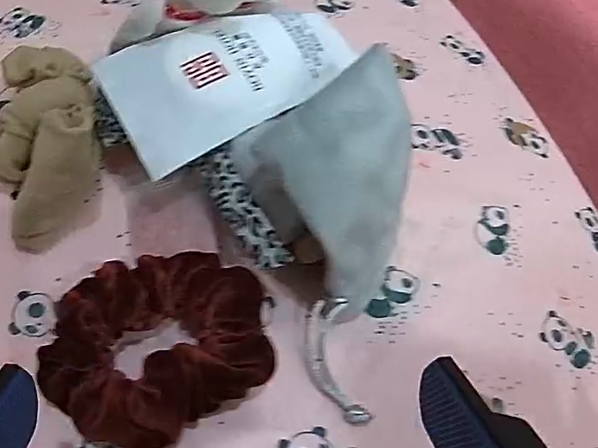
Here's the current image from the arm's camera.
The way the white paper tag must go, vertically in the frame, to land at the dark red velvet scrunchie is down.
Answer: to be horizontally centred in the photo, the dark red velvet scrunchie moves right.
